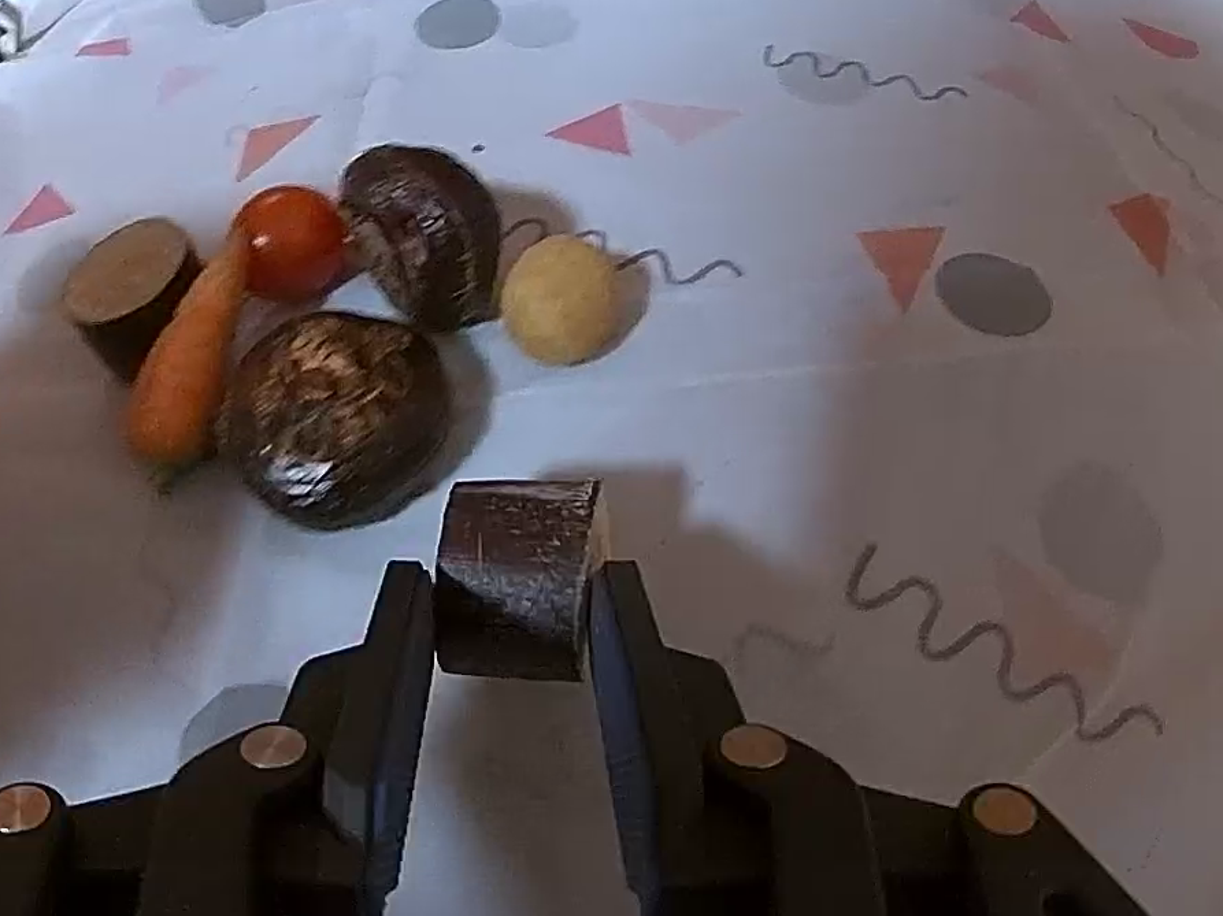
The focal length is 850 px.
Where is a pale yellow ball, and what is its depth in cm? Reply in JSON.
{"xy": [559, 299], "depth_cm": 17.2}
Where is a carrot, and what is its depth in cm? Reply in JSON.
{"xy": [186, 364], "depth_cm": 16.9}
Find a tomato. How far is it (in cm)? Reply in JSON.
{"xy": [292, 241], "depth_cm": 19.2}
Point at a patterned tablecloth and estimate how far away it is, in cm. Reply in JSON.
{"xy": [940, 173], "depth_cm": 20.9}
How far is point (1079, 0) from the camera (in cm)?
25.8
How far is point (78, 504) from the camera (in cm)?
17.1
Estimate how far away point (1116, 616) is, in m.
0.122
